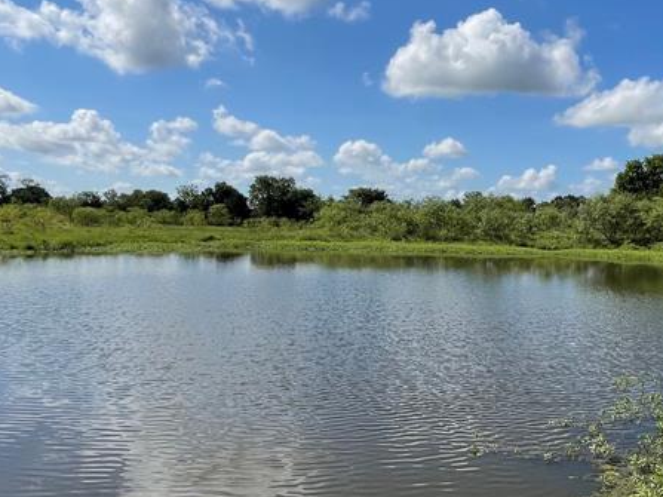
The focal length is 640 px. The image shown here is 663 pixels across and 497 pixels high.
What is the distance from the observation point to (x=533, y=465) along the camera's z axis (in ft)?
36.7

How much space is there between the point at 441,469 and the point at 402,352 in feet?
31.4

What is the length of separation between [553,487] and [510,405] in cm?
461

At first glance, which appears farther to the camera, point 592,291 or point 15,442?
point 592,291

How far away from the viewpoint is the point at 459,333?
24.1 m

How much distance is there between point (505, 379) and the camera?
56.3 ft

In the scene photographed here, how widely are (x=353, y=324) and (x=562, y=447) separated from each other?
1424cm

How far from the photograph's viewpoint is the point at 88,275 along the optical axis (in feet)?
144

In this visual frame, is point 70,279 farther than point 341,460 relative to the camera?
Yes

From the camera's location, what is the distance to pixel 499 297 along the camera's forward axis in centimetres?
3534

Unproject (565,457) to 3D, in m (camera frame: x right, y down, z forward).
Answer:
(4.56, 4.09, 11.56)

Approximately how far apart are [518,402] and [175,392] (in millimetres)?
8438

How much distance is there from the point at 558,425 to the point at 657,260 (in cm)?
6107

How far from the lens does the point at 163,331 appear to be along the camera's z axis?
23.8 m

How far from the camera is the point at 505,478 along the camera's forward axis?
10.6m

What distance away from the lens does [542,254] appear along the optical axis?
74.6 m

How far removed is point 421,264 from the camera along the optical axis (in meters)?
60.8

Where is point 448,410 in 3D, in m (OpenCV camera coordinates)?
(2.83, 3.88, 14.49)

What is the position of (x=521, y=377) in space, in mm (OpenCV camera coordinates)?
(5472, 3756, 17359)

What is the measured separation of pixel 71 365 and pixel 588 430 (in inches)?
542
